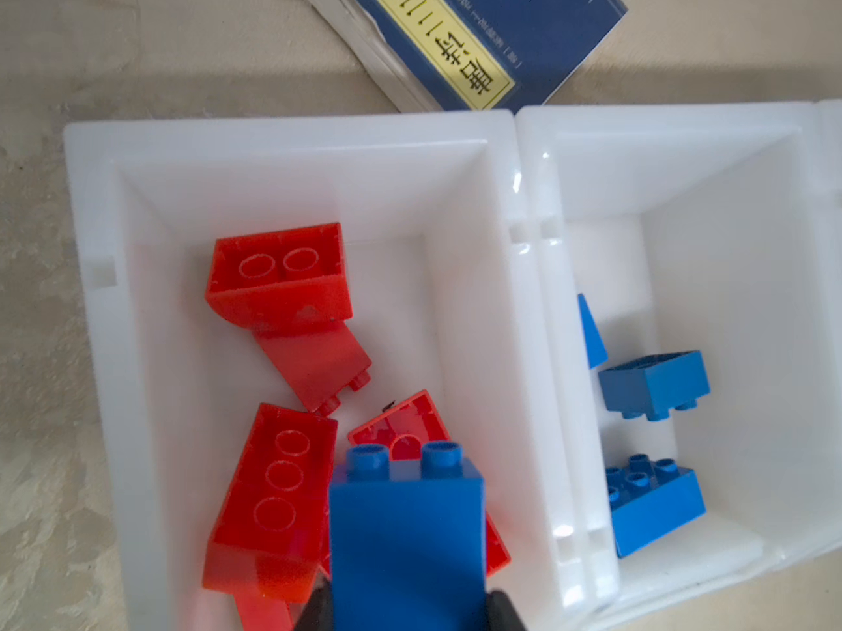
Q1. Given that the red oblong plastic brick near 278,273 won't move, must the blue brick near 405,508 go left or right to reach it?
A1. left

Q2. what move in the camera's directions, left/right, up/down and forward/back, gets the blue brick near 405,508 to where the red lego near 270,533 is? (in centimetres) Count right and up and forward as positive.
A2. [-4.1, -1.9, 4.1]

Q3. With the gripper camera view in mind, would the red oblong plastic brick near 278,273 be narrower than 6.5cm? Reply YES or NO.
A3. YES.

Q4. With the camera as the reference point, is the blue brick near 405,508 closer or farther than the red oblong plastic brick near 278,273?
A4. closer

